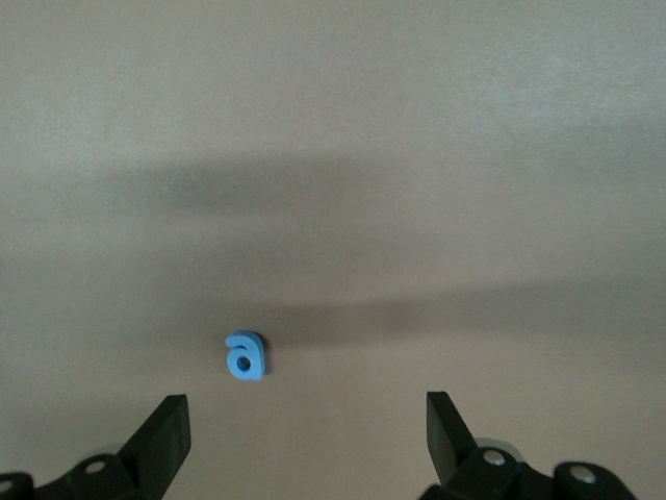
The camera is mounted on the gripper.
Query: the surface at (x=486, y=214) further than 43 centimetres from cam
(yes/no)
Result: No.
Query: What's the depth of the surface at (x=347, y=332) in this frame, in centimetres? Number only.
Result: 26.2
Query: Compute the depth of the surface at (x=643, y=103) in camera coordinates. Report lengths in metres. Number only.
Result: 0.207
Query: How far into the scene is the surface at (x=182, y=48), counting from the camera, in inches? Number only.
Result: 9.0
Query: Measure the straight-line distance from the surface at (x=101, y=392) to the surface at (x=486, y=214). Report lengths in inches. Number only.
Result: 11.9
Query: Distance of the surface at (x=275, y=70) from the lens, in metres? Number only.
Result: 0.225
